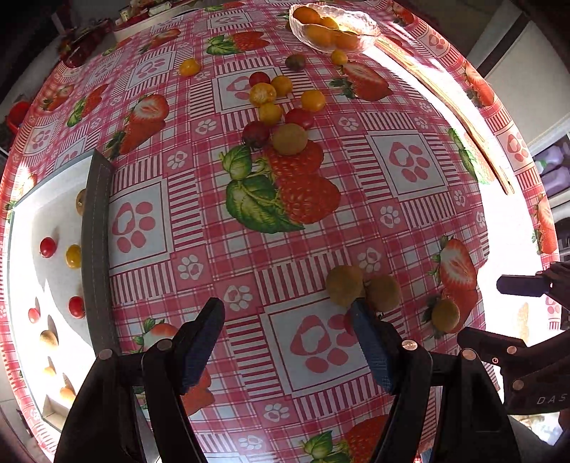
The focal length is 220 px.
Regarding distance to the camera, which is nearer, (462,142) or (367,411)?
(367,411)

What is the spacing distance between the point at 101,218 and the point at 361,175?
225 millimetres

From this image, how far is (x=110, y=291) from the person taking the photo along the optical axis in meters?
0.138

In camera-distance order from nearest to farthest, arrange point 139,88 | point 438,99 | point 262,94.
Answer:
1. point 262,94
2. point 139,88
3. point 438,99

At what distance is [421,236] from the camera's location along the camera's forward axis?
0.162 meters

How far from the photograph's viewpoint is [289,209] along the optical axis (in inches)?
6.26

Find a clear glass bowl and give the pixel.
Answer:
(370, 26)

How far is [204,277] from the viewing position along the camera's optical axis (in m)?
0.146

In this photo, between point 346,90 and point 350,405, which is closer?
point 350,405

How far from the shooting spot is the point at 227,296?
0.145m

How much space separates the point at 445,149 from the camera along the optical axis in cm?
18.3

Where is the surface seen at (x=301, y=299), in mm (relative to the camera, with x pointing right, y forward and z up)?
(10, 147, -39)

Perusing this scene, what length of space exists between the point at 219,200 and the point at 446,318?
7.79 inches

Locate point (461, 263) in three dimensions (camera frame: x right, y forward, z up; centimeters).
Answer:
(16.4, 15.9, -1.9)

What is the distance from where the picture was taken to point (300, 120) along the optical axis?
0.519 ft

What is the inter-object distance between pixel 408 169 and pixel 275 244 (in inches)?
5.53

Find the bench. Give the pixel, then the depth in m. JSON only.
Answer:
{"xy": [409, 221], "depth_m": 0.164}

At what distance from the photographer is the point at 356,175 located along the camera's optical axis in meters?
0.167

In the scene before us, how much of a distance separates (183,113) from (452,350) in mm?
345
